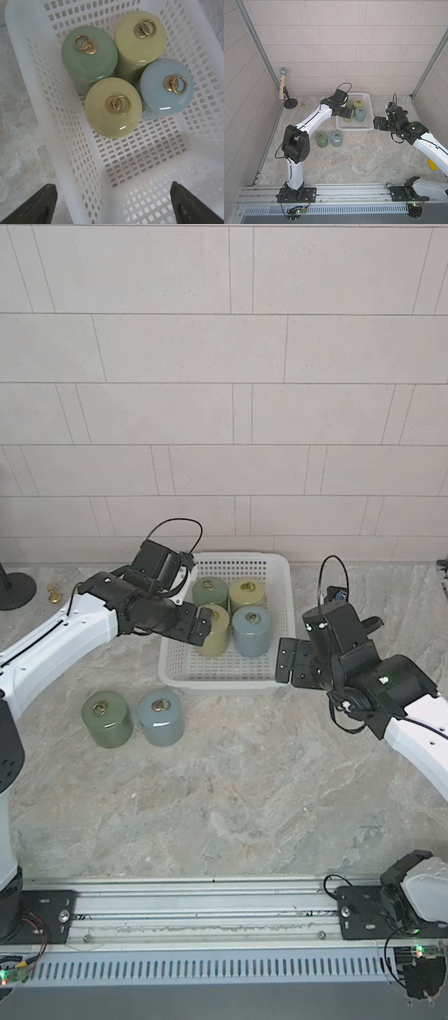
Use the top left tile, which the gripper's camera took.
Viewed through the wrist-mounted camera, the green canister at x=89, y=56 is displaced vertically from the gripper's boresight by 3.1 inches up.
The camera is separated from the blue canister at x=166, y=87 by 6.8 inches.
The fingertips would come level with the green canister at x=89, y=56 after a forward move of 4.9 inches.
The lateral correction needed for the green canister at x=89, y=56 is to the left.
